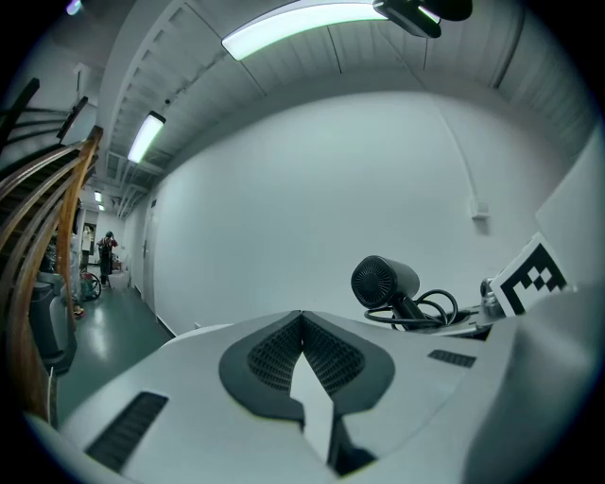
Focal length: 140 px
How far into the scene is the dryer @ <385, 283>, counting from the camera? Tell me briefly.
About 16.4 centimetres.

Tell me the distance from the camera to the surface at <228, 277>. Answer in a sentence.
It's 86.3 centimetres away.

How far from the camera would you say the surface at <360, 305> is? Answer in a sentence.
The camera is 56.5 centimetres from the surface at <360, 305>.

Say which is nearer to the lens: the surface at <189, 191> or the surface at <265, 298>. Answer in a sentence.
The surface at <265, 298> sits closer.

